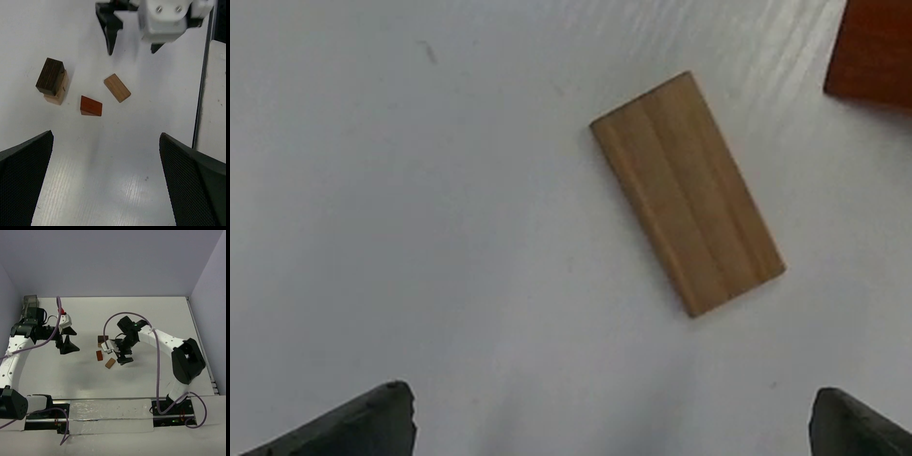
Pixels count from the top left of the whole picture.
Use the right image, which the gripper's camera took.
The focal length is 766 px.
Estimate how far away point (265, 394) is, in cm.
22.8
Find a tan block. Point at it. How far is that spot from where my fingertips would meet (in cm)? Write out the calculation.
Where the fingertips would meet: pixel (608, 403), depth: about 14.9 cm
Tan block: pixel (687, 193), depth: about 20.2 cm
Ahead = object depth - fingertip depth = 20.2 - 14.9 = 5.3 cm
Right of the fingertips: about 1.9 cm
Down from the fingertips: about -4.8 cm
Total distance = sqrt(ahead^2 + right^2 + down^2) = sqrt(5.3^2 + 1.9^2 + (-4.8)^2) = 7.4 cm
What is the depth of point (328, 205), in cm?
21.5
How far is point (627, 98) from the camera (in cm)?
21.0
